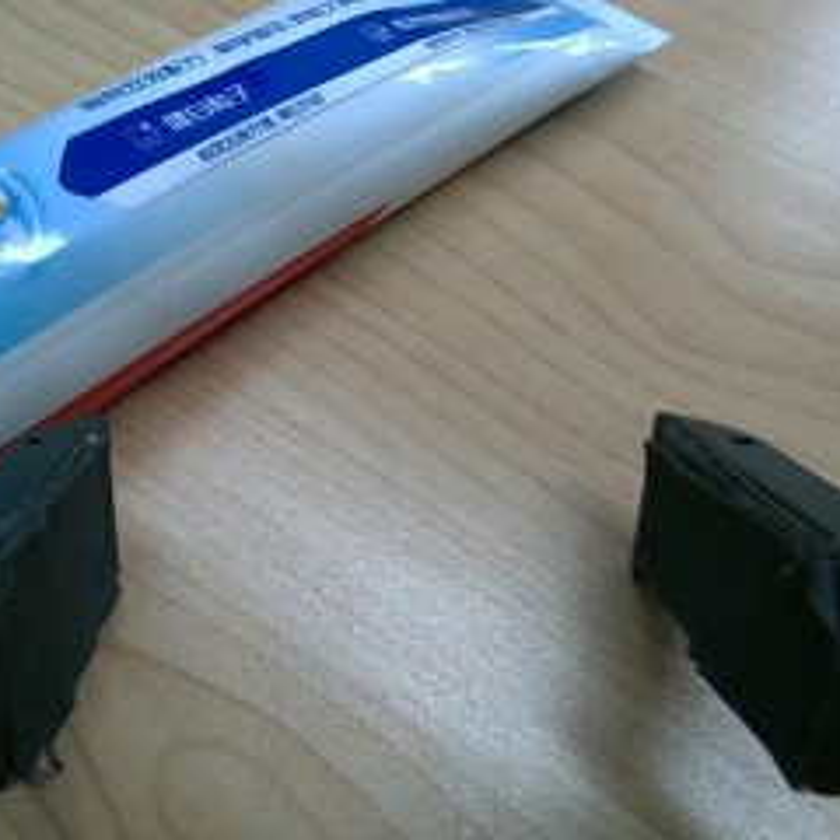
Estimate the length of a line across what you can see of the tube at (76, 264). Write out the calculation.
Real size ~ 3.7 cm
Edge pixels: (2, 140), (144, 377)
Apparent size = sqrt((144 - 2)**2 + (377 - 140)**2) = 276 px
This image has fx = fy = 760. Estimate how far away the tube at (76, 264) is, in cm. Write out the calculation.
Distance from the camera = focal length * real size / apparent size = 760 * 3.7 / 276 = 10.2 cm
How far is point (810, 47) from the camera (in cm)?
16.1
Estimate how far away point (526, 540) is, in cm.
10.8
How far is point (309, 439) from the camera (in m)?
0.12
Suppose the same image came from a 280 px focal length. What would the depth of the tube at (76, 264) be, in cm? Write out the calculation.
Distance from the camera = focal length * real size / apparent size = 280 * 3.7 / 276 = 3.8 cm
